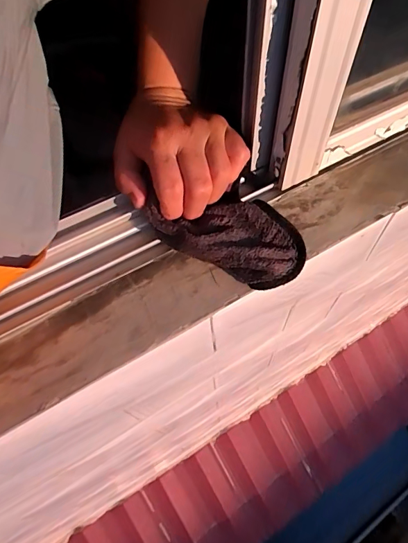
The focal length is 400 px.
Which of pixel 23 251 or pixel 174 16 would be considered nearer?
pixel 23 251

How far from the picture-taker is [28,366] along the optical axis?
0.318 metres

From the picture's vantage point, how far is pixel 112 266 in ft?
1.155

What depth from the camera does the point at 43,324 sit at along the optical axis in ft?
1.089

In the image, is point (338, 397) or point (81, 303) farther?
point (338, 397)

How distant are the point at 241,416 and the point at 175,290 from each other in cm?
82.2

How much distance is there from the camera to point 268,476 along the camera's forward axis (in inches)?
43.14

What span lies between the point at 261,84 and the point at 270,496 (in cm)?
113.0

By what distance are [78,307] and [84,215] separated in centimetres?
7.9

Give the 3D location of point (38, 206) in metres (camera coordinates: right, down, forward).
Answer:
(-0.121, -0.049, 0.311)

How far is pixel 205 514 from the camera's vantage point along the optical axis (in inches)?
41.40

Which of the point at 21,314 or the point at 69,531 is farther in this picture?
the point at 69,531

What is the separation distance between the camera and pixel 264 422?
1096 mm

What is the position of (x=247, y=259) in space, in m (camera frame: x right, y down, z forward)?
(0.036, -0.010, 0.321)

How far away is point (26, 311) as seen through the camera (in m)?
0.338

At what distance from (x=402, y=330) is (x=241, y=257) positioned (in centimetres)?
108.0

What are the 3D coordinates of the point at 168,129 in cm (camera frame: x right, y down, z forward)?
(-2.7, -11.3, 31.3)

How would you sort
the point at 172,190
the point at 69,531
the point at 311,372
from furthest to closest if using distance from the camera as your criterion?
the point at 311,372 → the point at 69,531 → the point at 172,190

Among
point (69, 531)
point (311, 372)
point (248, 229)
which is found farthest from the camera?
point (311, 372)

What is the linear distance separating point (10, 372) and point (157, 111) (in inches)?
9.04

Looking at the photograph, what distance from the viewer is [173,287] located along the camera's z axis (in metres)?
0.339

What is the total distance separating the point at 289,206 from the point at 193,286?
11.9 centimetres

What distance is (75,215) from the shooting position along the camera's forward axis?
349mm
